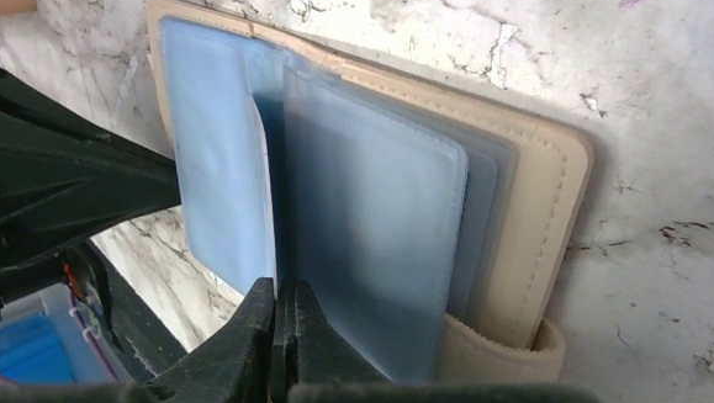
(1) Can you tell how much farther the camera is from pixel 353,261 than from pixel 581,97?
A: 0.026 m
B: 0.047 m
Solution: B
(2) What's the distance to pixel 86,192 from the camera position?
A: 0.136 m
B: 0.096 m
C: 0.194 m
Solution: C
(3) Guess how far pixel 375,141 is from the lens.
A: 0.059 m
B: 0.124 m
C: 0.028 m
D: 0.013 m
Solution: B
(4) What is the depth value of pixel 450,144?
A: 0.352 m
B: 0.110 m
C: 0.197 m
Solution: B
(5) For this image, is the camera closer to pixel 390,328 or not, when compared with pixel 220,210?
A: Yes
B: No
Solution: A
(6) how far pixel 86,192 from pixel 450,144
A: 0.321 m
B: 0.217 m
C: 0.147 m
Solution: C
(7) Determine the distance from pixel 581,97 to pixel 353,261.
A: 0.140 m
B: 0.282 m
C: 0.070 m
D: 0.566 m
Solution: C
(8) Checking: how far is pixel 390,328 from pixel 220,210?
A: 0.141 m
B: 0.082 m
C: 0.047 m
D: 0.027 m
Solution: B
